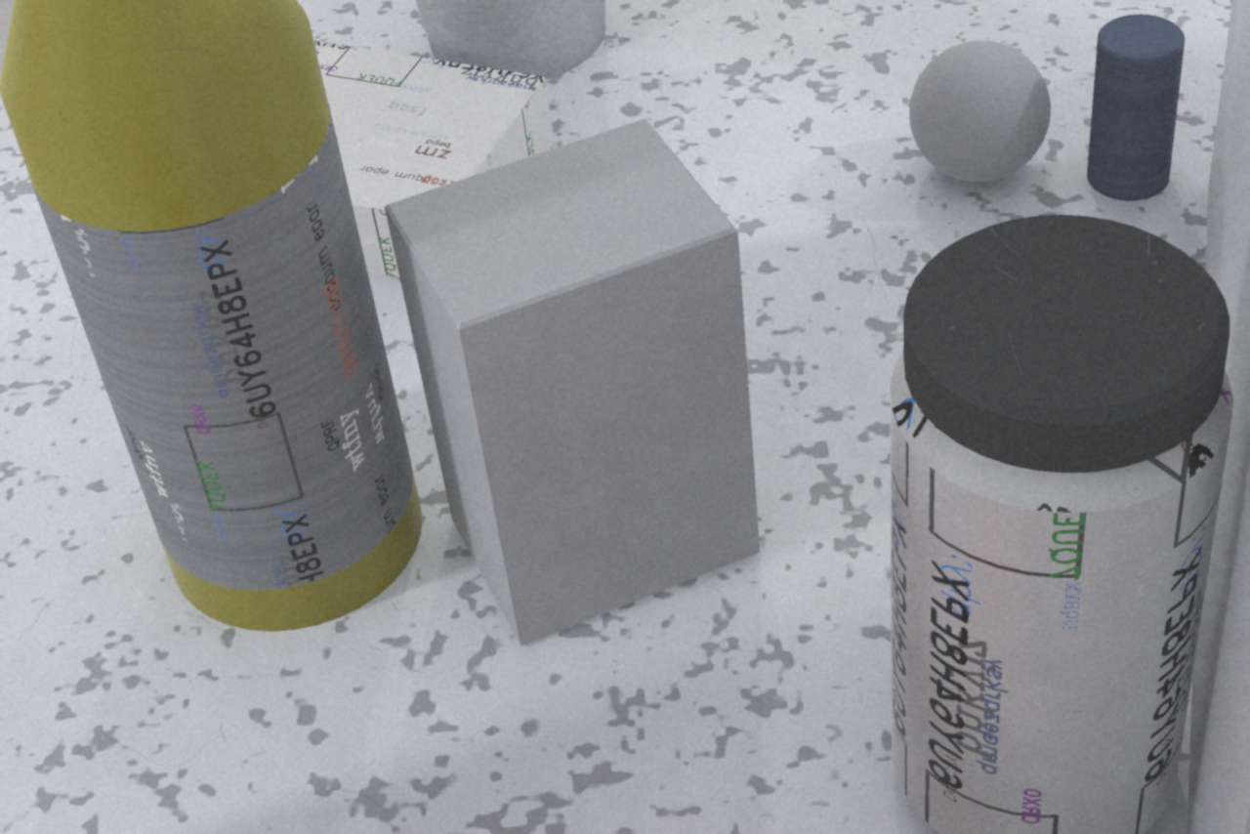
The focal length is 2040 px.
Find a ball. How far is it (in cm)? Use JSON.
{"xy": [979, 110], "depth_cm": 56.2}
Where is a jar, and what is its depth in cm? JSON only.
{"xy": [1052, 523], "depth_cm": 34.6}
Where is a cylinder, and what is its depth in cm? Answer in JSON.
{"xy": [1135, 106], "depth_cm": 55.5}
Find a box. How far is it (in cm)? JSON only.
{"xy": [583, 374], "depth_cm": 43.2}
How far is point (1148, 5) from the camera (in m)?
0.648
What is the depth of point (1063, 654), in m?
0.369
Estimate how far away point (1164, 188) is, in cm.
57.9
